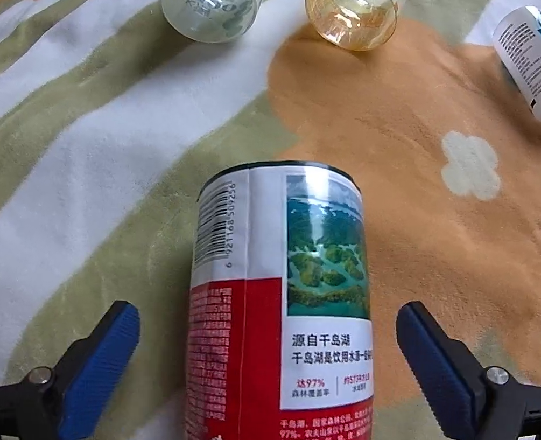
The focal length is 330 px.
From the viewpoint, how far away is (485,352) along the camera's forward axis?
125 millimetres

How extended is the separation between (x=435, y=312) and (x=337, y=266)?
7.7 cm

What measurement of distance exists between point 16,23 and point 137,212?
0.939 ft

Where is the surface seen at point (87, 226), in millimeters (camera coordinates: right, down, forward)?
(-90, 3, 146)

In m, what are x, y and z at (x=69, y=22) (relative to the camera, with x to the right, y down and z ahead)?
(-0.173, -0.170, 0.208)

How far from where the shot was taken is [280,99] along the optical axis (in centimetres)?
17.5

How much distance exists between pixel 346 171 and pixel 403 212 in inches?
1.37

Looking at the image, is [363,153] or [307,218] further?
[363,153]

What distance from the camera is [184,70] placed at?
18.3 centimetres

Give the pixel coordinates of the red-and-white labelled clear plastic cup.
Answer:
(281, 330)

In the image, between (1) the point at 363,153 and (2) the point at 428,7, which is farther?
(2) the point at 428,7

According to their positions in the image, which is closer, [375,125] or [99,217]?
[99,217]

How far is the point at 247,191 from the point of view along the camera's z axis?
0.099 meters

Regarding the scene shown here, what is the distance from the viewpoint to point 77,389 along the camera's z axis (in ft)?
0.219

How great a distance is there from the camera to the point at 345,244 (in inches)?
3.77

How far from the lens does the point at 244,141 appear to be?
0.535 ft

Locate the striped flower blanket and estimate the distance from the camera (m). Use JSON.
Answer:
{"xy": [76, 104], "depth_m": 0.173}

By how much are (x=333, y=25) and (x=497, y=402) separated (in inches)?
8.42

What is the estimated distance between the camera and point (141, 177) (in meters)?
0.155
